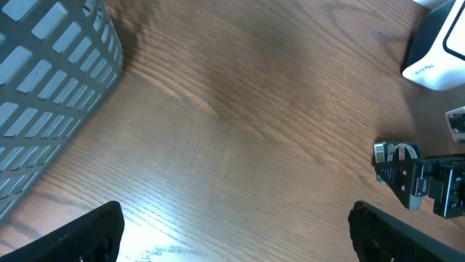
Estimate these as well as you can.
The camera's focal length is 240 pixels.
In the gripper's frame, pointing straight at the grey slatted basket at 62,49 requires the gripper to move up.
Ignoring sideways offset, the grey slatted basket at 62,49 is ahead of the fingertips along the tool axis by 11.1 centimetres.
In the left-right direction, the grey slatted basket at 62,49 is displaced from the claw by 12.7 centimetres left.
